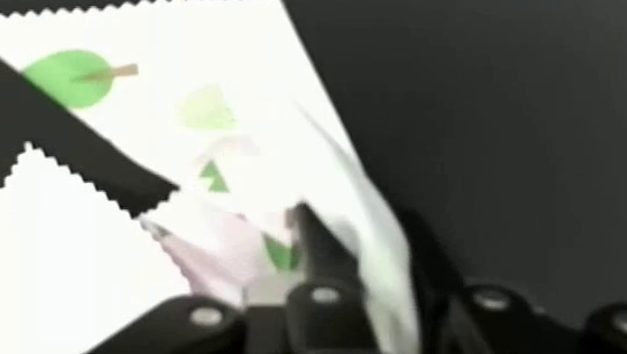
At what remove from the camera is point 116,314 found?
0.562ft

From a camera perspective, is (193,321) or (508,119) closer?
(193,321)

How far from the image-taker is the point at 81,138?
0.562 feet

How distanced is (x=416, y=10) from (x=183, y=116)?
0.049m

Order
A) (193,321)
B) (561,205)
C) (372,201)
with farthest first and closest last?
1. (561,205)
2. (372,201)
3. (193,321)

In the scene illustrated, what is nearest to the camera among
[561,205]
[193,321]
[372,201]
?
[193,321]

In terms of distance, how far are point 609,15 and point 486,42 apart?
2.2 centimetres

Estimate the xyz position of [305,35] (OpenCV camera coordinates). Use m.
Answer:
(-0.002, -0.027, 0.163)

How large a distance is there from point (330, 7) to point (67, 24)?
0.167 ft

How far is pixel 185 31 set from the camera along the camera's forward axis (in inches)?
6.22

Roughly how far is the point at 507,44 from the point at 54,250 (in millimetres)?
99

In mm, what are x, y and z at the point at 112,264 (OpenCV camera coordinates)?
(-41, 18, 170)

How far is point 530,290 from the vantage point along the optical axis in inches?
7.35

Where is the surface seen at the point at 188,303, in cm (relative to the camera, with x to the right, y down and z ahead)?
(-1.8, 1.8, 11.9)

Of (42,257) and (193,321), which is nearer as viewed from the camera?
(193,321)

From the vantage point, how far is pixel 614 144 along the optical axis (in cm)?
17.5

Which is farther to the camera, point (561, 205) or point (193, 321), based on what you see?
point (561, 205)

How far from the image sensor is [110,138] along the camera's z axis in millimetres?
165

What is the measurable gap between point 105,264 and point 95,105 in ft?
0.108

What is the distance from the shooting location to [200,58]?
0.159 meters

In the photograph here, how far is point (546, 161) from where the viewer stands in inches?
6.93

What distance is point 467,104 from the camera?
17.2 cm

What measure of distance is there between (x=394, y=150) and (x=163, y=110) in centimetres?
4.8
